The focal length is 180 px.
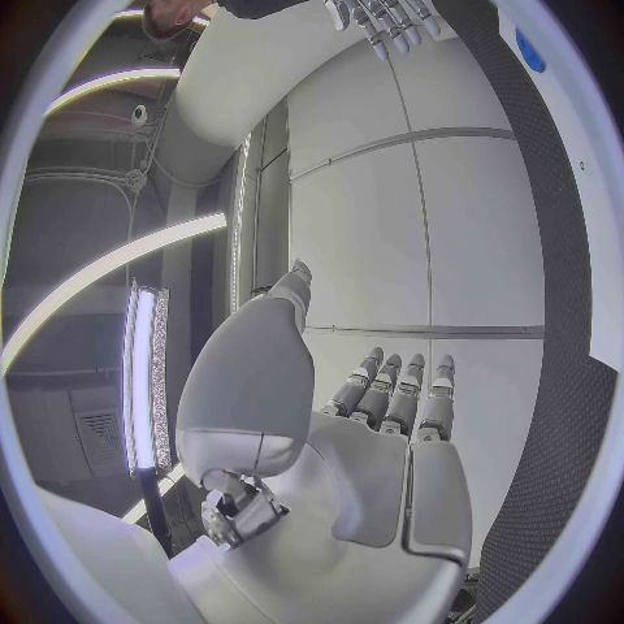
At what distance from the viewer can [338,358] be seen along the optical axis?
3.234 ft

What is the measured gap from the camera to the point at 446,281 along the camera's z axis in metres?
0.663

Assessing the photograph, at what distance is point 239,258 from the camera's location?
4.948 feet

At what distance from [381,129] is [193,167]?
1.621 m

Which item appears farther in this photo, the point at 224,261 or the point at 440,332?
the point at 224,261

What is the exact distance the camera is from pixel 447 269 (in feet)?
2.147

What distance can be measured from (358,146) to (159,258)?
1.925 metres

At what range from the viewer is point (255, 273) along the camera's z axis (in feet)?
5.524

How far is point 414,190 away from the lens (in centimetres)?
70.0

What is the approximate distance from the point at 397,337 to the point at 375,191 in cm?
61.5

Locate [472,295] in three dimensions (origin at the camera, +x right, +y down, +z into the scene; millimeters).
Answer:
(699, -71, 597)

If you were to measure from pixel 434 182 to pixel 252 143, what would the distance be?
1.784 meters

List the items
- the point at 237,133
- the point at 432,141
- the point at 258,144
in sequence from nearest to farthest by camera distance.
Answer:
the point at 432,141
the point at 237,133
the point at 258,144

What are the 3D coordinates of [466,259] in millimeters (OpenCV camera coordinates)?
(673, -202, 602)

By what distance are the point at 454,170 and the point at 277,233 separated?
1.382 metres

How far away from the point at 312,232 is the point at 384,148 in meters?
0.582

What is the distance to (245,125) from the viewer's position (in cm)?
107.1

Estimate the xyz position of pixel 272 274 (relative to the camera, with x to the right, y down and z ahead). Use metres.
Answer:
(-0.390, -0.296, 1.556)

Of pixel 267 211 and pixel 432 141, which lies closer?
pixel 432 141

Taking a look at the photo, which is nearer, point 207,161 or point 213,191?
point 207,161

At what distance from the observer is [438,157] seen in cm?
60.0

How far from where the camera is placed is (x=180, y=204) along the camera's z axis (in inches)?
55.35

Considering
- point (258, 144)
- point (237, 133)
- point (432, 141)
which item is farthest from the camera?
point (258, 144)
